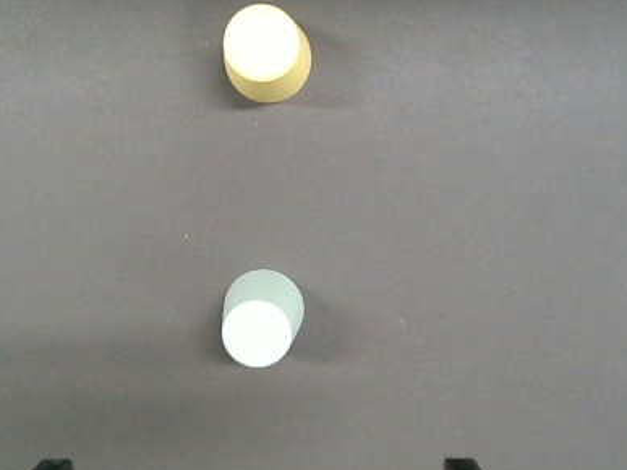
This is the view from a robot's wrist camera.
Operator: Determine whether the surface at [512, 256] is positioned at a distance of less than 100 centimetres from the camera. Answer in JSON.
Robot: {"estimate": true}
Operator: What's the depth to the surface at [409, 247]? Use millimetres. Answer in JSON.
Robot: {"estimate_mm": 578}
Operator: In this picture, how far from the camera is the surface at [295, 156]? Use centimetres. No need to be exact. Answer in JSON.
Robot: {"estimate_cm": 57}
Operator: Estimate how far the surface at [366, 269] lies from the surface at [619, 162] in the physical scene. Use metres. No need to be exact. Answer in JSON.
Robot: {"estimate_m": 0.24}
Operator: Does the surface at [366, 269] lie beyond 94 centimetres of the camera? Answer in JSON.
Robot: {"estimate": false}
